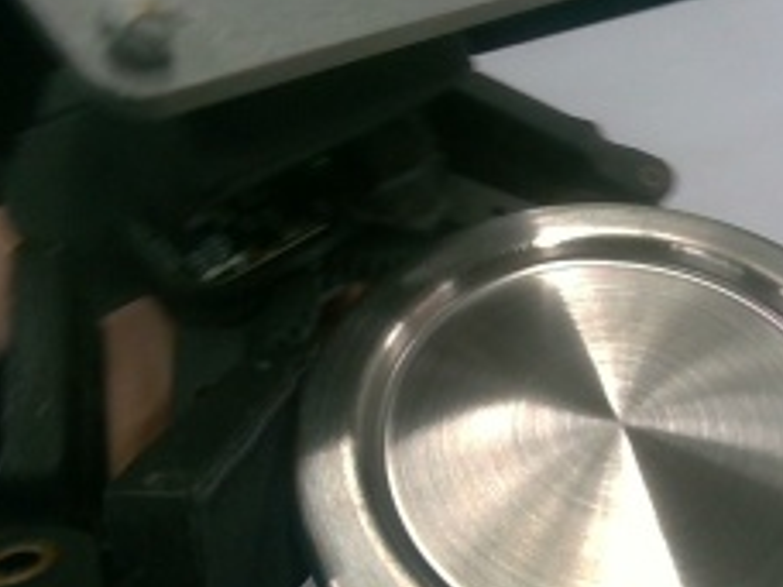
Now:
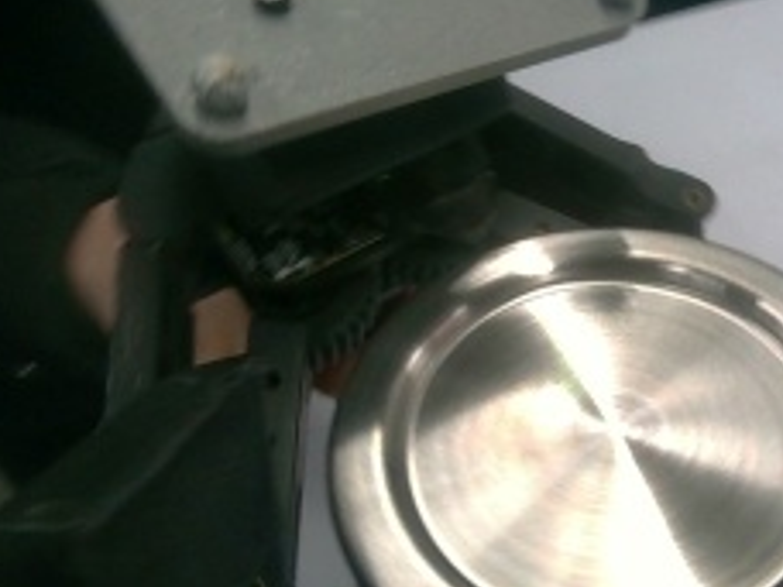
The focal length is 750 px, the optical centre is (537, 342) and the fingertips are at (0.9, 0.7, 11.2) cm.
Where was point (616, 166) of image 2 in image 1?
[570, 144]
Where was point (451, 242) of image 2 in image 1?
[400, 231]
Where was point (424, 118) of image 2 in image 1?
[367, 88]
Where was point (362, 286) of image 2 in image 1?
[300, 286]
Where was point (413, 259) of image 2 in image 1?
[358, 252]
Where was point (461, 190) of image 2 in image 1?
[409, 173]
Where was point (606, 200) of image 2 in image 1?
[561, 183]
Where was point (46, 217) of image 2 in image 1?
out of view
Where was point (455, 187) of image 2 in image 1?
[401, 169]
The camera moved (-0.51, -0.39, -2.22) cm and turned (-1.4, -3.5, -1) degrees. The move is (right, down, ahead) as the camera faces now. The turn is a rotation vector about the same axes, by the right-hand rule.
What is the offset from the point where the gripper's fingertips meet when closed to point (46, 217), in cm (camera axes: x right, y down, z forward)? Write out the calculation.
Same point in image 1: out of view, so can't triangulate
Depth ≈ 22.2 cm
Right of the camera ≈ -14.7 cm
Down from the camera ≈ -3.7 cm
Offset = (right, down, depth) - fingertips = (-14.7, -3.7, 22.2) - (0.9, 0.7, 11.2) = (-15.6, -4.4, 11.0) cm
Between the fingers? no
